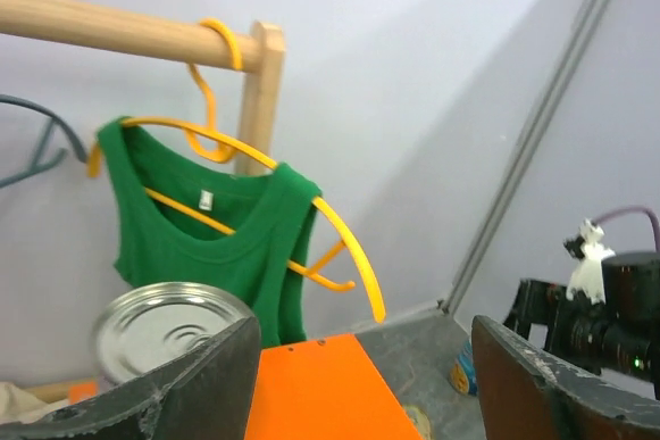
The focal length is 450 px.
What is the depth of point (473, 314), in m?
1.104
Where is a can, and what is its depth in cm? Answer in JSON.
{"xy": [155, 322], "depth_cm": 24.3}
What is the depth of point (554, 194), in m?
0.890
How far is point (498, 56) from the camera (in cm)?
74.1
